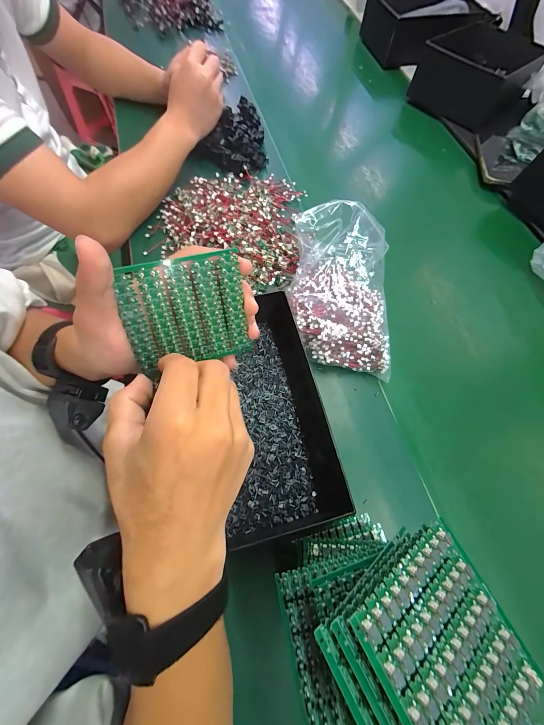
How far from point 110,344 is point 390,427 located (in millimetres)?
328

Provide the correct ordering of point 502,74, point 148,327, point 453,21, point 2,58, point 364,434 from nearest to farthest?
1. point 148,327
2. point 364,434
3. point 2,58
4. point 502,74
5. point 453,21

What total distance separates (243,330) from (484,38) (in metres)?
0.964

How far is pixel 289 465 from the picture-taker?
0.973 feet

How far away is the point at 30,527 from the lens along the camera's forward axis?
240mm

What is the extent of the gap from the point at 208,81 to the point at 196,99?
0.030m

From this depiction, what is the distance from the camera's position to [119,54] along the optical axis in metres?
0.572

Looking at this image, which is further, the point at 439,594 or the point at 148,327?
the point at 148,327

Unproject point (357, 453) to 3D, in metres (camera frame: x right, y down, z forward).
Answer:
(0.103, 0.109, 0.348)

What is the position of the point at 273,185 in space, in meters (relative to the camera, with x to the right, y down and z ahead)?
(0.003, -0.315, 0.513)

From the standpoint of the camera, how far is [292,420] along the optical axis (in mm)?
314

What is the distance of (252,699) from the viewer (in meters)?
0.266

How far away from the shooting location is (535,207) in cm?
51.2

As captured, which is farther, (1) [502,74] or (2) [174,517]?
(1) [502,74]

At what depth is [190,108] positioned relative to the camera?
0.462 meters

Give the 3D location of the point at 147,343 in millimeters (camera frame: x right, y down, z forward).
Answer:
(-91, -14, 210)

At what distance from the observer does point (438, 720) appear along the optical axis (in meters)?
0.128

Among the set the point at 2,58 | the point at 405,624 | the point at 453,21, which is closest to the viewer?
the point at 405,624

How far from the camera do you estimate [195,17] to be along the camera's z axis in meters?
0.744

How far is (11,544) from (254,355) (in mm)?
261

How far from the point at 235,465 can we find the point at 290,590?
112 mm

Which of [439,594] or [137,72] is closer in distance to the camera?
[439,594]

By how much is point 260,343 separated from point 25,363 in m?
0.240
